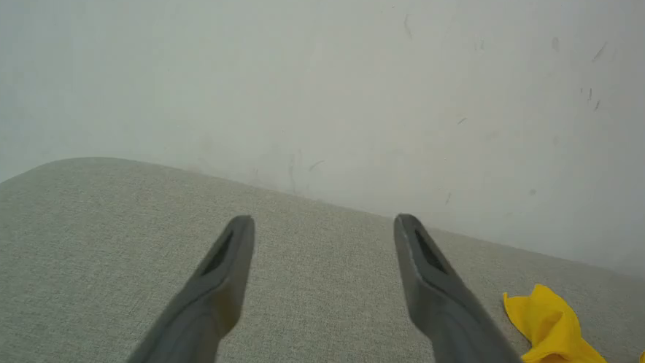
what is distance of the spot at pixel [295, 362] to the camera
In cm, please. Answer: about 23.3cm
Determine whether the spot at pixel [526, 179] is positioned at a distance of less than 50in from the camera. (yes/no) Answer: yes
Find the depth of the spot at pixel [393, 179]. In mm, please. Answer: about 584mm
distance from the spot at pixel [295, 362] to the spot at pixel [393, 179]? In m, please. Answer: about 0.394m
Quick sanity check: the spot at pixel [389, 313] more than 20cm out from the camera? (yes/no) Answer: yes
